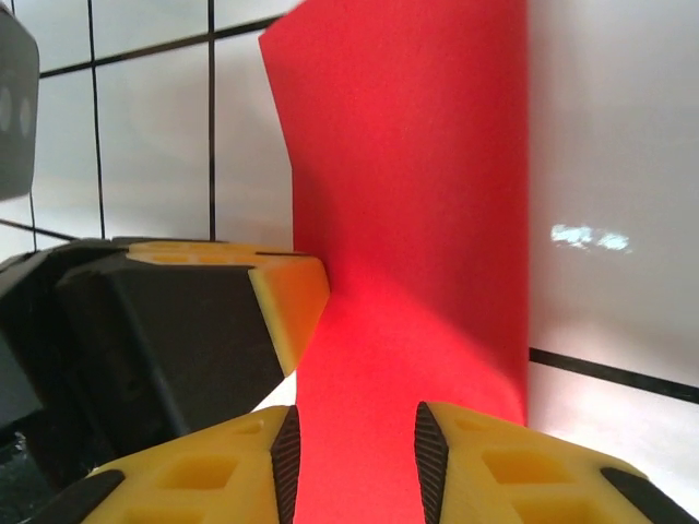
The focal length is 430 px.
Prompt: whats closer to the camera the spot at [578, 168] or the spot at [382, 142]
Response: the spot at [578, 168]

Prompt: depth of the sheet at [415, 218]
Response: approximately 13.2 centimeters

Prompt: Depth estimate for the spot at [688, 239], please.
Response: approximately 9.6 centimeters

Prompt: How long would a straight line from the spot at [578, 168] to the spot at [137, 137] be?
Response: approximately 20.1 centimeters

Prompt: Which is the more distant of the spot at [568, 57] and the spot at [137, 137]?
Response: the spot at [137, 137]

